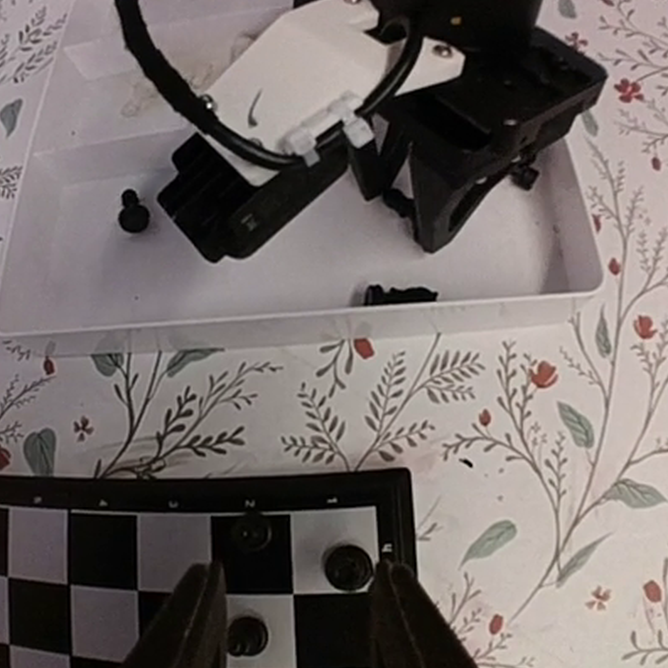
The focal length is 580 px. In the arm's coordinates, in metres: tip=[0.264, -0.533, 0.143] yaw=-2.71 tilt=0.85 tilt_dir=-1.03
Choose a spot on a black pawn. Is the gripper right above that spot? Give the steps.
Black pawn: at (348, 565)
Spot straight below the gripper: (340, 557)
Gap right in the picture ≈ 0.003 m
Gap up in the picture ≈ -0.003 m
Picture right, in the arm's axes = (cos(yaw), sin(yaw)) = (cos(-2.71), sin(-2.71)) = (-0.908, -0.418)
Picture up, in the arm's axes = (-sin(yaw), cos(yaw)) = (0.418, -0.908)
Move = gap right × picture right + gap up × picture up = 0.003 × (-0.908, -0.418) + (-0.003) × (0.418, -0.908) = (-0.004, 0.001) m
Goal = tip + move = (0.264, -0.533) + (-0.004, 0.001) = (0.260, -0.532) m
Distance to move = √((-0.004)² + 0.001²) = 0.004 m
Lined up (within 0.02 m)? 0.004 < 0.02, so yes
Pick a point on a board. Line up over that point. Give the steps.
Board: at (10, 591)
Spot straight below the gripper: (340, 557)
Gap right in the picture ≈ -0.144 m
Gap up in the picture ≈ -0.025 m
Picture right, in the arm's axes = (cos(yaw), sin(yaw)) = (cos(-2.71), sin(-2.71)) = (-0.908, -0.418)
Picture up, in the arm's axes = (-sin(yaw), cos(yaw)) = (0.418, -0.908)
Move = gap right × picture right + gap up × picture up = -0.144 × (-0.908, -0.418) + (-0.025) × (0.418, -0.908) = (0.120, 0.083) m
Goal = tip + move = (0.264, -0.533) + (0.120, 0.083) = (0.384, -0.450) m
Distance to move = √(0.120² + 0.083²) = 0.146 m
Lined up before moving (within 0.02 m)? 0.146 ≥ 0.02, so no
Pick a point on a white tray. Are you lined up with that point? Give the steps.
White tray: at (86, 287)
Spot straight below the gripper: (340, 557)
Gap right in the picture ≈ -0.125 m
Gap up in the picture ≈ 0.124 m
Picture right, in the arm's axes = (cos(yaw), sin(yaw)) = (cos(-2.71), sin(-2.71)) = (-0.908, -0.418)
Picture up, in the arm's axes = (-sin(yaw), cos(yaw)) = (0.418, -0.908)
Move = gap right × picture right + gap up × picture up = -0.125 × (-0.908, -0.418) + 0.124 × (0.418, -0.908) = (0.165, -0.060) m
Goal = tip + move = (0.264, -0.533) + (0.165, -0.060) = (0.429, -0.593) m
Distance to move = √(0.165² + (-0.060)²) = 0.176 m
Lined up (within 0.02 m)? 0.176 ≥ 0.02, so no
